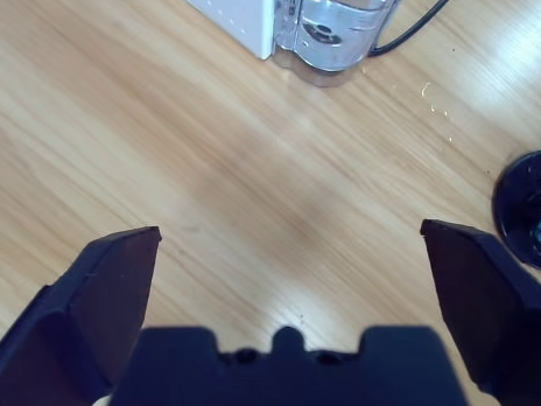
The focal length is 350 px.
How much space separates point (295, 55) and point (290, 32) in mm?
24

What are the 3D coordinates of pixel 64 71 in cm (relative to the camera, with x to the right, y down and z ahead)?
(-17.2, -10.9, 31.2)

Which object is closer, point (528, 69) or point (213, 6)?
point (213, 6)

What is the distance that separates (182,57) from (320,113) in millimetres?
128

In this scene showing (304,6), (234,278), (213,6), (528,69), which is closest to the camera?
(304,6)

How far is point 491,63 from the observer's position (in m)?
0.33

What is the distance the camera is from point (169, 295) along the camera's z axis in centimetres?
27.6

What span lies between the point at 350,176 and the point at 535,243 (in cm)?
16.3

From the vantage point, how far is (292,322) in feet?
0.90

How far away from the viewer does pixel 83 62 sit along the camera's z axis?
31.5 centimetres

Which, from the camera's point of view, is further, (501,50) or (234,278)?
(501,50)

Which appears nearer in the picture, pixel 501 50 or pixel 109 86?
pixel 109 86

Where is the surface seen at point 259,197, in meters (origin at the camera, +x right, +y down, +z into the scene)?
(-0.009, -0.004, 0.297)

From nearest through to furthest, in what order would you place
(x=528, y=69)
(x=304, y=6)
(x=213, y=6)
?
1. (x=304, y=6)
2. (x=213, y=6)
3. (x=528, y=69)

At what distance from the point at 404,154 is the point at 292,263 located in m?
0.14

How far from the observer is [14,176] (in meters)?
0.29

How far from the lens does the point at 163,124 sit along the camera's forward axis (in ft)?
1.01

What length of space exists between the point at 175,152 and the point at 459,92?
0.858 feet

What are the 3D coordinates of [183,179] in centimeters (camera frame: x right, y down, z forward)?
(-7.2, -1.9, 29.7)

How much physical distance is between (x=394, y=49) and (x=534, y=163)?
0.16m

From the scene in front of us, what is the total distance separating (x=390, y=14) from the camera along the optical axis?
266mm

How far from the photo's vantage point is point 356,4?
0.23 metres

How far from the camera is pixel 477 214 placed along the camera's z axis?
0.991ft
